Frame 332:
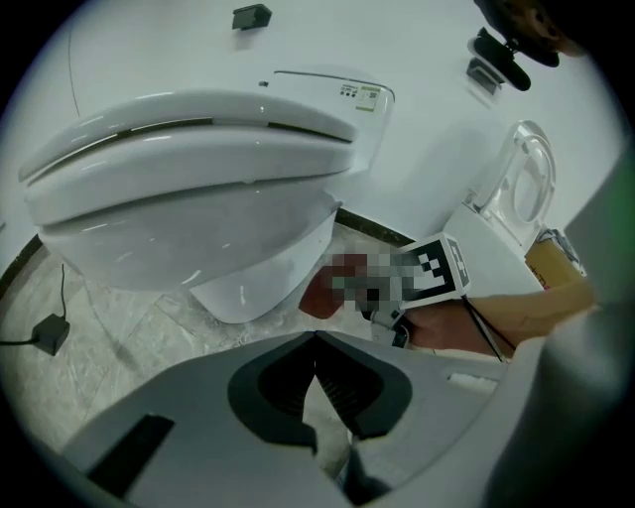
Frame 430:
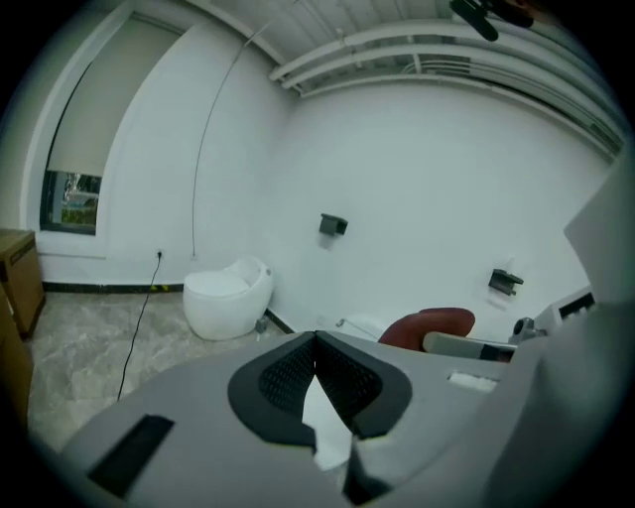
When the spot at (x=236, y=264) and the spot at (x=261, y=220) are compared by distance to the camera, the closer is the spot at (x=236, y=264).
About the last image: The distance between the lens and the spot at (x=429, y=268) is 73.0 centimetres.
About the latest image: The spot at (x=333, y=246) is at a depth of 107.8 centimetres.
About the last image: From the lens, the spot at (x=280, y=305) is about 135.0 centimetres away.
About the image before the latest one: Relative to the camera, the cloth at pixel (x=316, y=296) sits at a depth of 26.6 centimetres.
